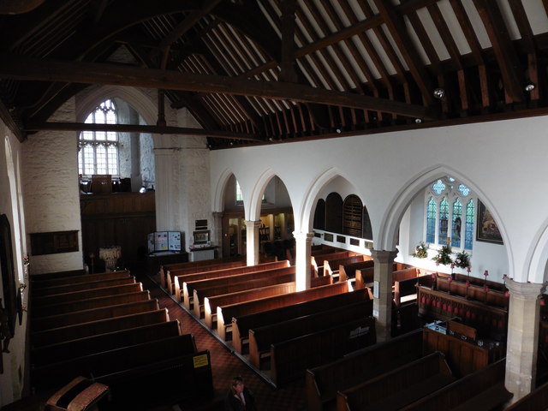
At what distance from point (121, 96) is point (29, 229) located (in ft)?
17.8

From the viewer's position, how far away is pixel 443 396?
5.29m

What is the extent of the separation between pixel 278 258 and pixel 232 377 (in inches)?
374

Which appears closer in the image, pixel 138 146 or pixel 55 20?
pixel 55 20

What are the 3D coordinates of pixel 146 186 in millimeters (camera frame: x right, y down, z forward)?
(-5426, -822, 17531)

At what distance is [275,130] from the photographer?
11.4m

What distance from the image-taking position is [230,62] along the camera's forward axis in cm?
1023

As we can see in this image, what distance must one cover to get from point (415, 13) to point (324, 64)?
2.53 m

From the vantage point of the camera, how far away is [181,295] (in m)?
11.3

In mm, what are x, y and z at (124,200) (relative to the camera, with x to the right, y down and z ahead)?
(-5700, -180, 15672)

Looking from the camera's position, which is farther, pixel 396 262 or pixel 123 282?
pixel 396 262

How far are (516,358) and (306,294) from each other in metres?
4.52

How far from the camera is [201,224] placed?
15.4m

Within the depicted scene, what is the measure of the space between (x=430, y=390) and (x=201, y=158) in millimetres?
11420

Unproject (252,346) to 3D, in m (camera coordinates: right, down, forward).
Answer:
(-0.40, 2.59, 7.55)

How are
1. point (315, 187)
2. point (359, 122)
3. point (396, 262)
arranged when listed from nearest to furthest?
point (359, 122) → point (315, 187) → point (396, 262)

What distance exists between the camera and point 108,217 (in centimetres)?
1535

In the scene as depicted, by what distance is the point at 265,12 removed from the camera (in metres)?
8.21

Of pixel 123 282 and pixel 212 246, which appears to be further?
pixel 212 246

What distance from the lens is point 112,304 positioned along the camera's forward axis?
8.90m

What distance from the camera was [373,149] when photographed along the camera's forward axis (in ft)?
28.0

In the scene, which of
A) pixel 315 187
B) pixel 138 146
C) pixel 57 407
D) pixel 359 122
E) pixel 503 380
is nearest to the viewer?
pixel 57 407

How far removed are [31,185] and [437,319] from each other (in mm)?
11392
